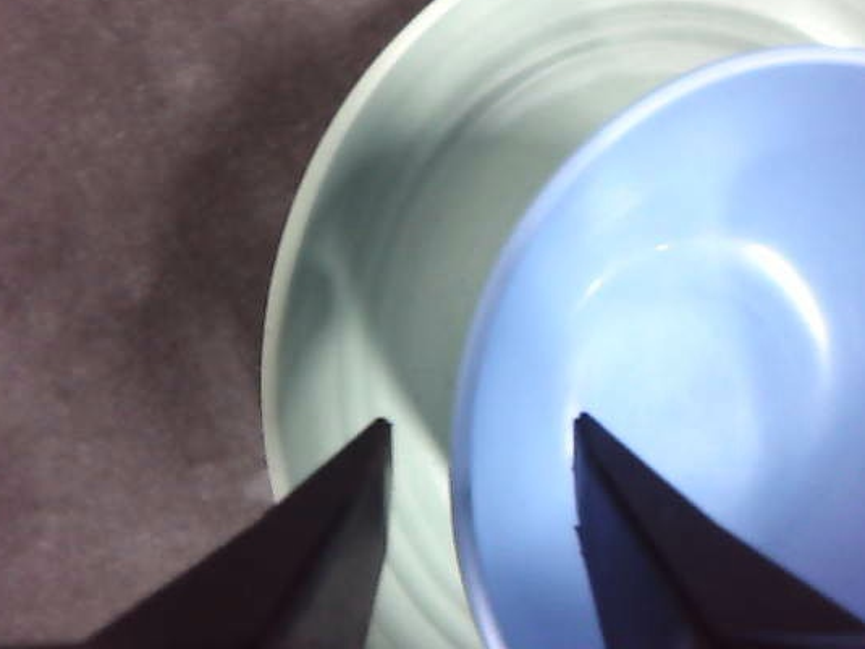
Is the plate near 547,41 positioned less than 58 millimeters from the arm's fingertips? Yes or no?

no

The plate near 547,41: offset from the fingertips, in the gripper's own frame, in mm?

right by 13, up by 59, forward by 72

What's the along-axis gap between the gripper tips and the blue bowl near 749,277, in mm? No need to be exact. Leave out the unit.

61

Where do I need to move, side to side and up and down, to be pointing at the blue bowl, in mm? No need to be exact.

right by 63, up by 5

